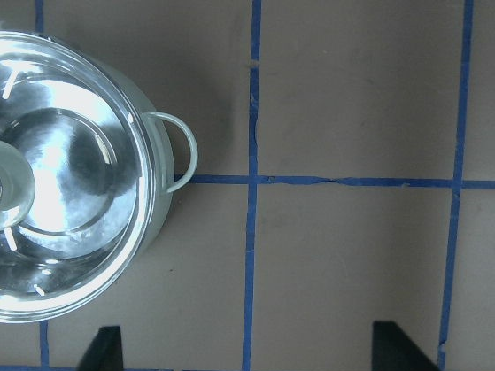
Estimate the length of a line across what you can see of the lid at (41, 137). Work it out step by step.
True span ≈ 23.6 cm
Edges: (41, 36), (41, 318)
Span in pixels = 318 - 36 = 282 px
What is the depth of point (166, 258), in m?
0.480
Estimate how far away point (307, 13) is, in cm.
45.2
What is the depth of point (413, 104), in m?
0.462
